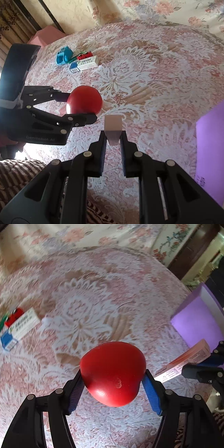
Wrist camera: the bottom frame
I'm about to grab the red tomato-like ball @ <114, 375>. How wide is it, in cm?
Best guess: 6.0 centimeters.
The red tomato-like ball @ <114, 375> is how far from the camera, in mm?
It's about 83 millimeters away.
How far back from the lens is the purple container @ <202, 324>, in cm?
About 18.2 centimeters.
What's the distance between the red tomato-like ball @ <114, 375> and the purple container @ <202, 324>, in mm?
Around 239 millimeters.
